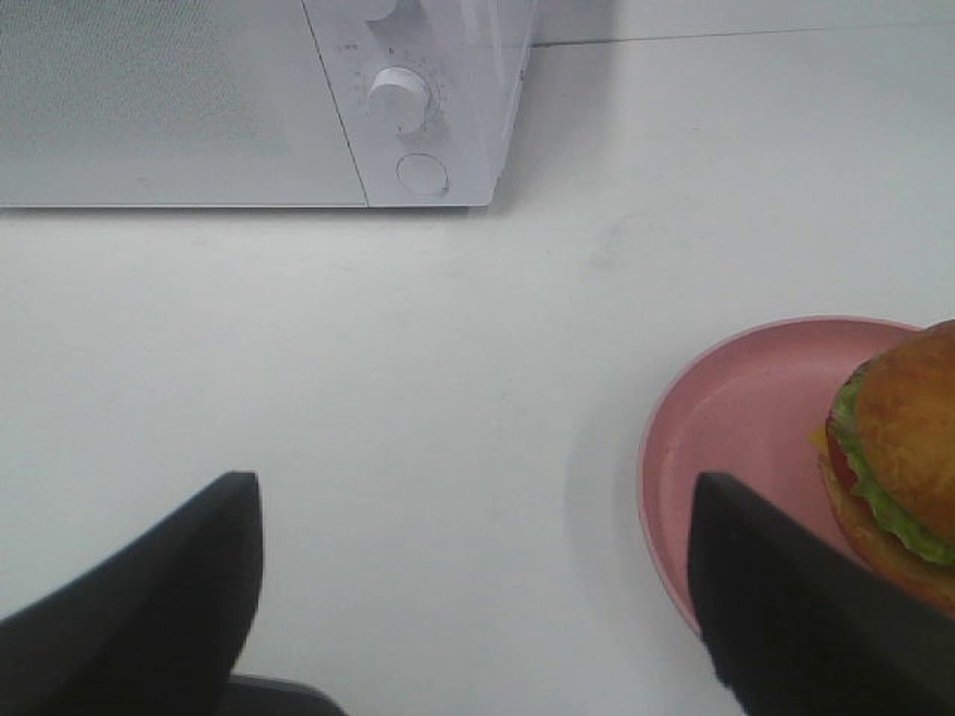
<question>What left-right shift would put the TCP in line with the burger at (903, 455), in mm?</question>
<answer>170 millimetres right.</answer>
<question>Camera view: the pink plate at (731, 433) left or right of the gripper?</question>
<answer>Right.</answer>
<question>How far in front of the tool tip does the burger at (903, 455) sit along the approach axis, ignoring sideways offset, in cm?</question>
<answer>About 15.3 centimetres.</answer>
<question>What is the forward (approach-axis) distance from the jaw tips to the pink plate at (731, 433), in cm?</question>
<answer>About 24.6 centimetres.</answer>
